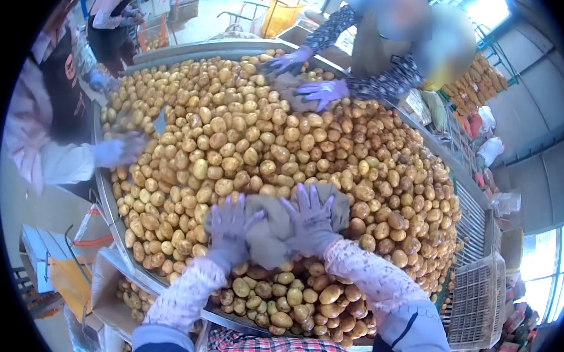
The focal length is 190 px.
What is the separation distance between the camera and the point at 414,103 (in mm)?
1367

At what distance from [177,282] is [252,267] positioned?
0.713 feet

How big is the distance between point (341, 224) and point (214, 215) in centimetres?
29.9

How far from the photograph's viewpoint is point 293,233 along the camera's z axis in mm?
422

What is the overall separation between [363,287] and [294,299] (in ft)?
0.589

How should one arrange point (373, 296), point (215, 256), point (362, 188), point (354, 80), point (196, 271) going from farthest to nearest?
point (354, 80) > point (362, 188) > point (215, 256) > point (196, 271) > point (373, 296)

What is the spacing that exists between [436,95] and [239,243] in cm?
289.9

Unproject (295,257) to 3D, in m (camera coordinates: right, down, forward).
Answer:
(0.030, 0.195, 0.434)

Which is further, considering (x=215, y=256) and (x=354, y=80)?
(x=354, y=80)

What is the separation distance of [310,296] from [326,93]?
1.924ft

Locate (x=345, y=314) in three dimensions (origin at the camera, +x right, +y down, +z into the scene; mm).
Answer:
(160, 365, 390)

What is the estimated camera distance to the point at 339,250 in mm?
352

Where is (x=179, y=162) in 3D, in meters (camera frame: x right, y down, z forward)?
(-0.275, -0.038, 0.467)

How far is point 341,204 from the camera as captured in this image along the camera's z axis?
444mm

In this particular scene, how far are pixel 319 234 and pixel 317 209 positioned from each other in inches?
2.24

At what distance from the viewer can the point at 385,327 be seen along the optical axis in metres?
0.202

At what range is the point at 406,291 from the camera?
0.231 m

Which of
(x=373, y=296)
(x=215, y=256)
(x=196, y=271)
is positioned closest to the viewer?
(x=373, y=296)

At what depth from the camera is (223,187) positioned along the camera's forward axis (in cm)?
46.6

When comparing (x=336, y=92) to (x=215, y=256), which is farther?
(x=336, y=92)

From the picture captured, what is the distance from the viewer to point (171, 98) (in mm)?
535

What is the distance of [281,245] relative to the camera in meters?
0.408
